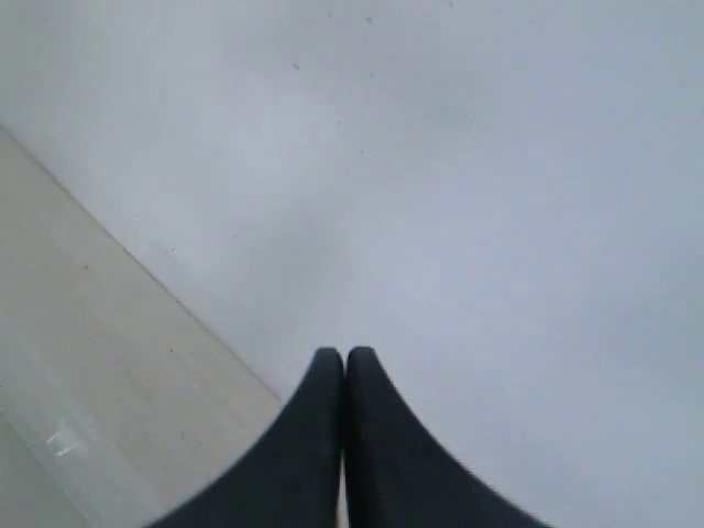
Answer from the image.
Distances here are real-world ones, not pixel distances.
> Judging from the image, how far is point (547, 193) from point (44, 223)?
0.48 meters
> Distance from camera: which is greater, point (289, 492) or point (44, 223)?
point (44, 223)
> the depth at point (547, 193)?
0.40 meters
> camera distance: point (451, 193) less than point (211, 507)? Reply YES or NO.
NO
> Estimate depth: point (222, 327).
0.57 meters
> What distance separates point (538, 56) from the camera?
0.37 meters
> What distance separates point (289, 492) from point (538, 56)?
0.37 meters
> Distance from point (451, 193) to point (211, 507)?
0.38 meters
